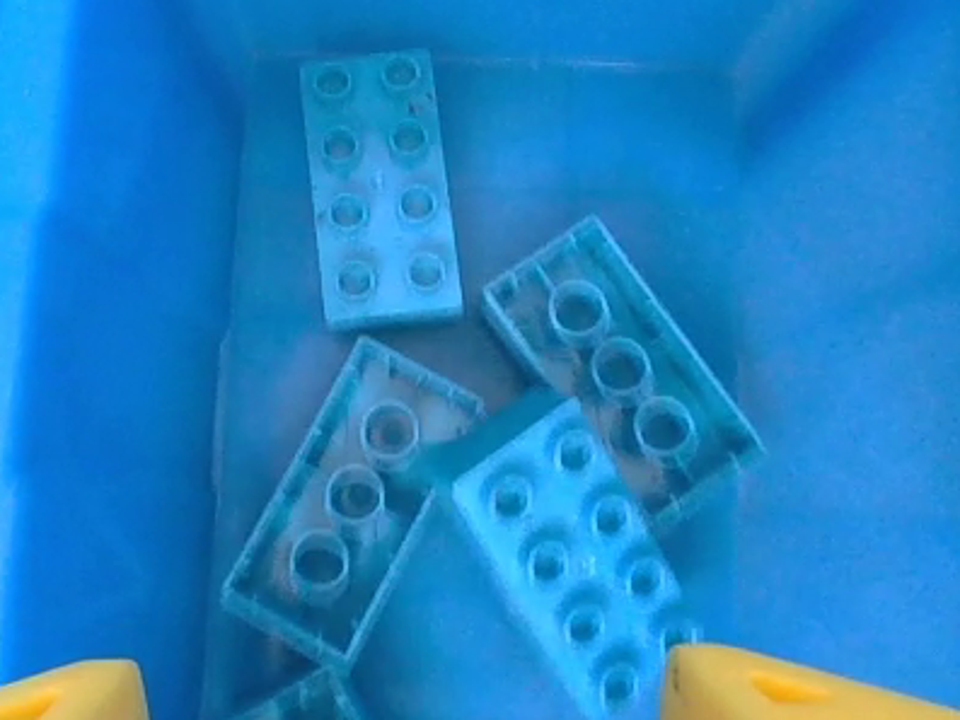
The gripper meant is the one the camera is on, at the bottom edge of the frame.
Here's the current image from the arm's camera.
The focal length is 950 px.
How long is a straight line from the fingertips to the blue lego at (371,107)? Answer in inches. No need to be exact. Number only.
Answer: 6
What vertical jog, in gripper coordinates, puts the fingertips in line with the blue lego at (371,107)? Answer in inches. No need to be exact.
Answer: 1 up
